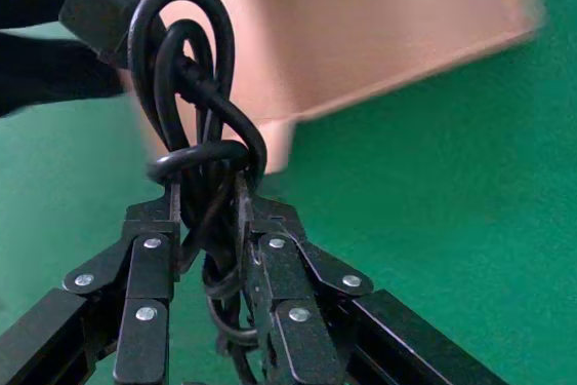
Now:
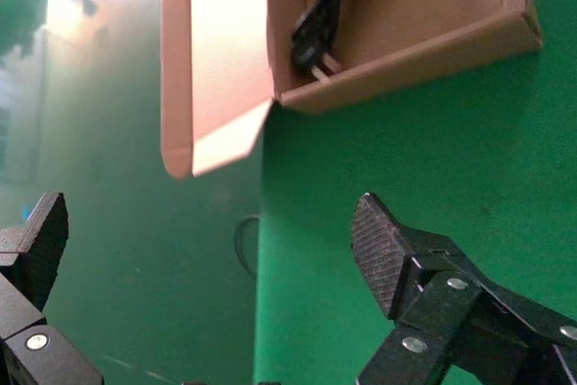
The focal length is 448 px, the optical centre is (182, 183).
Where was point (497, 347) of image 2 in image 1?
on the gripper
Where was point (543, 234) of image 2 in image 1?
[544, 204]
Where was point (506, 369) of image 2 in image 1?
on the gripper
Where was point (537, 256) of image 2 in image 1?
[541, 221]
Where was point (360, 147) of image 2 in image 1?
[363, 151]
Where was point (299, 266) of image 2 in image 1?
hidden
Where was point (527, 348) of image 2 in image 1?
on the gripper
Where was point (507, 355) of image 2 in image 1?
on the gripper
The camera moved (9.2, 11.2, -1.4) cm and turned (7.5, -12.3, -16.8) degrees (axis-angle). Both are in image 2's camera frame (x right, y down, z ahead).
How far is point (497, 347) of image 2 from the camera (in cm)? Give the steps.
Match in image 1: it moves with the camera, so can't triangulate
Depth by eye ≈ 9.8 cm
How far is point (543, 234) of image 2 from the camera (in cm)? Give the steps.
Match in image 1: (544, 204)
Lens distortion: small
Without the rotation = (544, 204) rotated by (-7.5, 12.3, 16.8) degrees = (717, 426)
Parallax in y = 426 - 234 = 192 px
Pixels from centre = 426 - 183 = 243 px
Depth = (focal length × move down - pixels from centre × move ahead) / parallax = (448 × 11.2 - 243 × (-1.4)) / 192 = (5017.6 - (-340.2)) / 192 = 5357.8 / 192 = 27.9 cm
